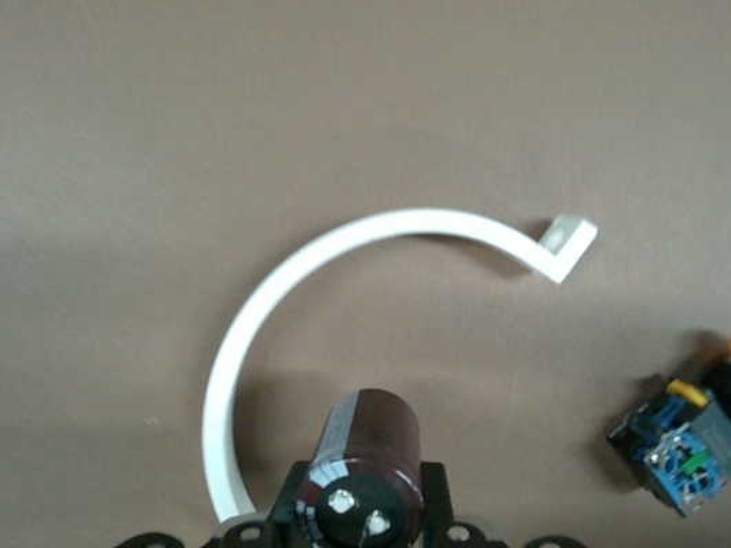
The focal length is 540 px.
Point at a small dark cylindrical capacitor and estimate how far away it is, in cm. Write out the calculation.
Position in the image: (361, 501)
Opposite edges: (306, 478), (419, 478)
Size in the image = 419 - 306 = 113 px
Physical size ≈ 2.6 cm
Depth = focal length * physical size / size in the image = 540 * 2.6 / 113 = 12.4 cm
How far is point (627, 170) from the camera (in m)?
0.224
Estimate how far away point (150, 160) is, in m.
0.189
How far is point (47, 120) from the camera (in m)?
0.181
